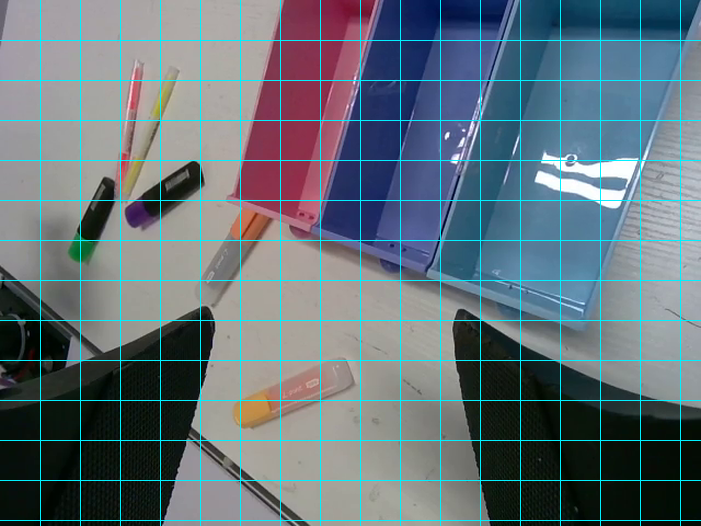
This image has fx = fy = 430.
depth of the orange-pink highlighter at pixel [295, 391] 330 millimetres
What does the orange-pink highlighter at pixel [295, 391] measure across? 25 millimetres
